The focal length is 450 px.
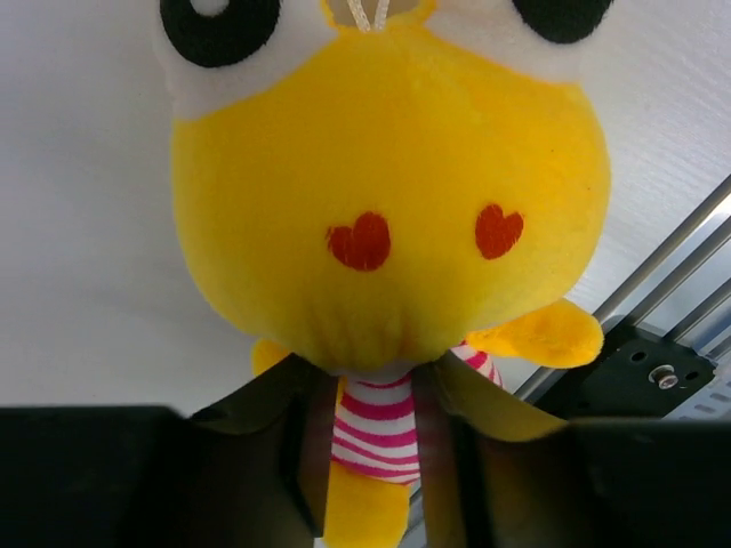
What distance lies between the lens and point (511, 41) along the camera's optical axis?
8.7 centimetres

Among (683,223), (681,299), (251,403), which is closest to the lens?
(251,403)

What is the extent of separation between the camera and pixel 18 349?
189mm

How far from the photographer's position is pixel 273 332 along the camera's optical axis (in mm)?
105

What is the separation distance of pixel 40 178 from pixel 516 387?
23.0cm

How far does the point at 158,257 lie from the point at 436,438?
0.432 feet

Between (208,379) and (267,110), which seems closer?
(267,110)

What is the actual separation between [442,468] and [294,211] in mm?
56

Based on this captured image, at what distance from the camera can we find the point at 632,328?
220 mm

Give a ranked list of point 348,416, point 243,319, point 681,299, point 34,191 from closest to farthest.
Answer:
point 243,319
point 348,416
point 34,191
point 681,299

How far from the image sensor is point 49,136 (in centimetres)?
13.9

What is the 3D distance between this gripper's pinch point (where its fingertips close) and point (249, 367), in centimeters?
8.7

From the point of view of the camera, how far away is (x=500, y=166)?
9.1 centimetres

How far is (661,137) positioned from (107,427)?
188 mm

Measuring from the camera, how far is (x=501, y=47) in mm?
88

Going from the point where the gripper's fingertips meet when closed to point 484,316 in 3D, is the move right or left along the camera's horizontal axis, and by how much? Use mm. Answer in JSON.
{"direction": "right", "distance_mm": 25}

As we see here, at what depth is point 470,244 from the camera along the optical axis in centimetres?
9.4

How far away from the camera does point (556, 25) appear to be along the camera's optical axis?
87 mm

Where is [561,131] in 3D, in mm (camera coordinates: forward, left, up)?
(93, -40, 30)

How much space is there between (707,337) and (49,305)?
30.7 centimetres

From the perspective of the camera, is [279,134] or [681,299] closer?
[279,134]

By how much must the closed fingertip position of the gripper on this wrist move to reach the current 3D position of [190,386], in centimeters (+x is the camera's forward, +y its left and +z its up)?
(6.3, 8.8, -3.4)

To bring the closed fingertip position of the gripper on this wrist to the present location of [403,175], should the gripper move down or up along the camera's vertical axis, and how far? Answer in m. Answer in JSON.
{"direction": "up", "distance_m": 0.039}

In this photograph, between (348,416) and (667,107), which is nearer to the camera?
(348,416)

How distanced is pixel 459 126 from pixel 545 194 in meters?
0.024

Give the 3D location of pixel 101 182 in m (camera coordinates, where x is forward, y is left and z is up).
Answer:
(0.149, 0.091, 0.031)

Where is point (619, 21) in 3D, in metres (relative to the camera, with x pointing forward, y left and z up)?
(0.135, -0.076, 0.078)
